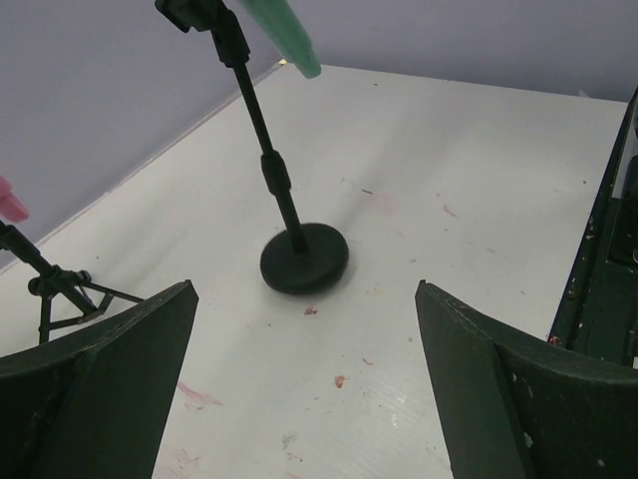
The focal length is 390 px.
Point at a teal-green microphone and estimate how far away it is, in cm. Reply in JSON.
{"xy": [273, 15], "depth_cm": 31.2}
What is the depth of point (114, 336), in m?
0.09
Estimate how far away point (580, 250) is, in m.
0.45
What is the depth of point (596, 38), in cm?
62.5
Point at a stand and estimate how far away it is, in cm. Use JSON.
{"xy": [304, 259], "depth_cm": 46.1}
